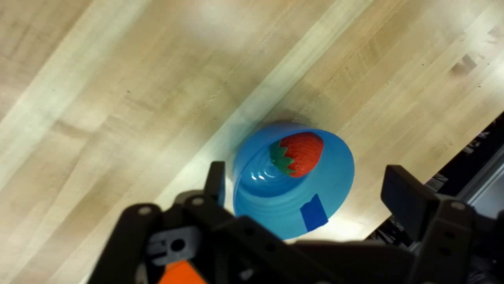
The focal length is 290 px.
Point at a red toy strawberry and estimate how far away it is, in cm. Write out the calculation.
Position in the image: (296, 151)
Opposite edges: (275, 166), (323, 142)
Apparent size = √((323 - 275)² + (166 - 142)²) = 54 px
True size ≈ 4.9 cm
Distance = focal length × true size / apparent size = 290 × 4.9 / 54 = 26.3 cm
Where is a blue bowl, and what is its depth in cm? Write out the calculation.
Position in the image: (291, 203)
Opposite edges: (238, 150), (341, 203)
Apparent size = √((341 - 238)² + (203 - 150)²) = 116 px
True size ≈ 11.9 cm
Distance = focal length × true size / apparent size = 290 × 11.9 / 116 = 29.8 cm
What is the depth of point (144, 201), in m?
0.276
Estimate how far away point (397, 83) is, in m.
0.310
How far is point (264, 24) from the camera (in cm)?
24.2
